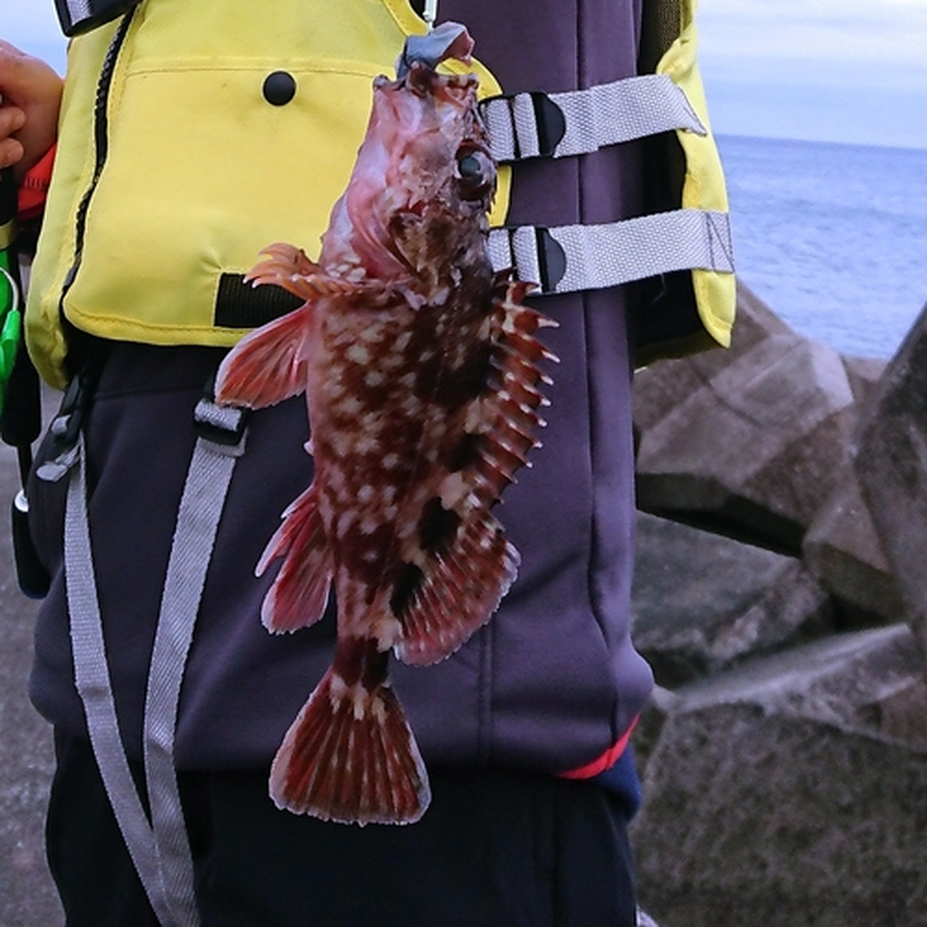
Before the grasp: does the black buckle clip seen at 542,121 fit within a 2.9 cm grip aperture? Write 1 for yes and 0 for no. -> 0
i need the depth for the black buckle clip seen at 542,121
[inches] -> 44.6 in.
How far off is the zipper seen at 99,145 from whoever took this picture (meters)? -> 1.175 m.
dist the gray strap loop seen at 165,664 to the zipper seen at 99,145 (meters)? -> 0.329 m.
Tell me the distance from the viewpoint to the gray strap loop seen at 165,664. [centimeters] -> 114.6 cm.
